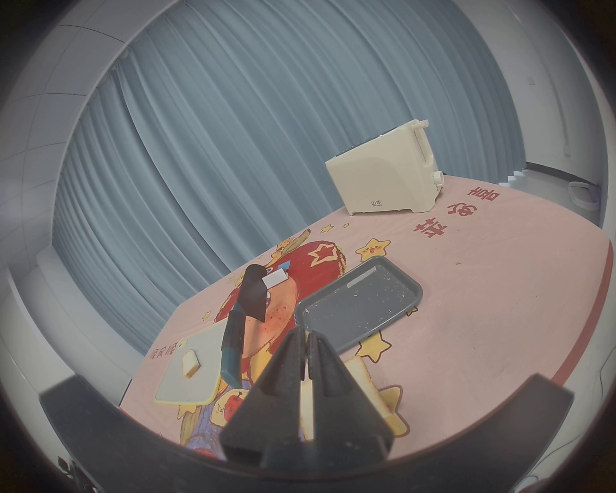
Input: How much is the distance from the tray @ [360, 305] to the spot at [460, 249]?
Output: 0.152 meters
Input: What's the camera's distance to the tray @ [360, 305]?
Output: 0.199 meters
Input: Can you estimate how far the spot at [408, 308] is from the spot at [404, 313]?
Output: 0.007 meters
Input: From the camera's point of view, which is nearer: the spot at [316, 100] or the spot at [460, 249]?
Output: the spot at [460, 249]
